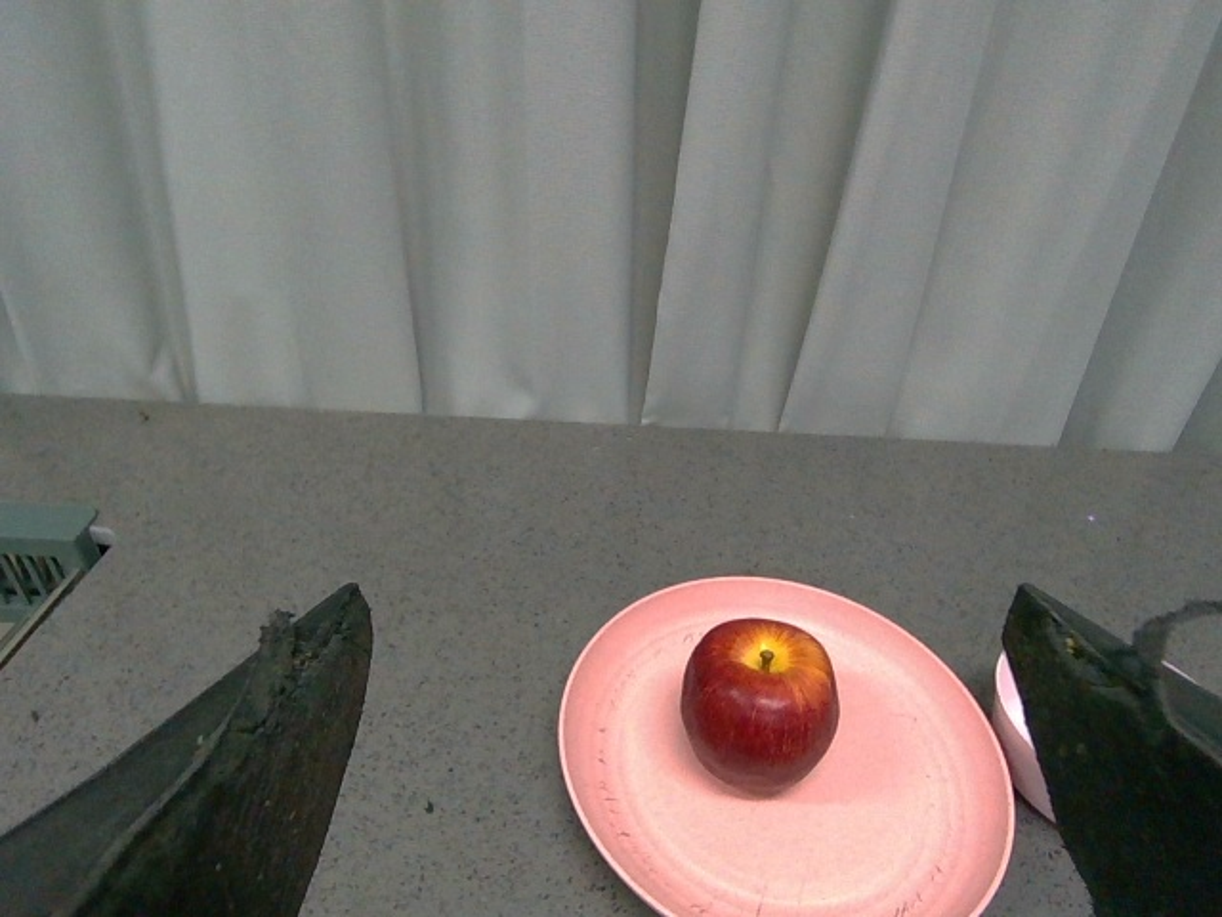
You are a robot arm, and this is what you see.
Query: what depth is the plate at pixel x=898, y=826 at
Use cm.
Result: The camera is 37.5cm from the plate at pixel x=898, y=826.
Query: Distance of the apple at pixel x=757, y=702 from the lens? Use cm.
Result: 35.0cm.
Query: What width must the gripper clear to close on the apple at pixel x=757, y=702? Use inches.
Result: Looks like 2.9in.
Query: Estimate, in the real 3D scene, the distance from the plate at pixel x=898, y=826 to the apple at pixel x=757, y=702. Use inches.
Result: About 4.2in, straight-line.
